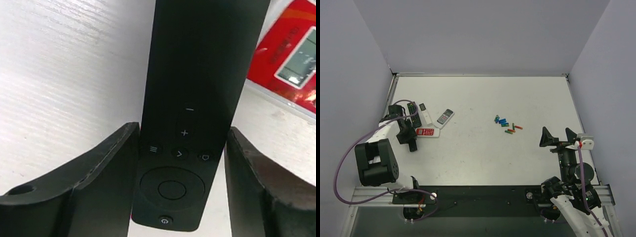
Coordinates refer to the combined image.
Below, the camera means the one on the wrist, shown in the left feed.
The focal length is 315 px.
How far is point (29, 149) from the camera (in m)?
0.18
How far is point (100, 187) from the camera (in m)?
0.09
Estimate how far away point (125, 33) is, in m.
0.14
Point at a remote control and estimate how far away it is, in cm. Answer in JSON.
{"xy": [205, 21], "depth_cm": 11.0}
